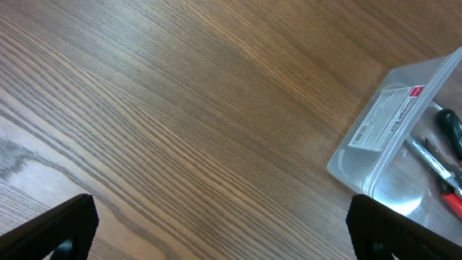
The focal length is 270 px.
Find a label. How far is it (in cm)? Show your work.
Position in the image: (396, 99)
Edge pixels: (364, 148), (404, 87)
Span in pixels = √((404 − 364)² + (148 − 87)²) = 73 px
Actual span ≈ 7.8 cm
Distance = focal length × actual span / span in pixels = 270 × 7.8 / 73 = 28.8 cm
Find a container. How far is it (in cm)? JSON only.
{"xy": [374, 164], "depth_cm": 24.4}
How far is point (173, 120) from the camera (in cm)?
31.1
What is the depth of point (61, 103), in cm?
29.6
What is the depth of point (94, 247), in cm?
30.8
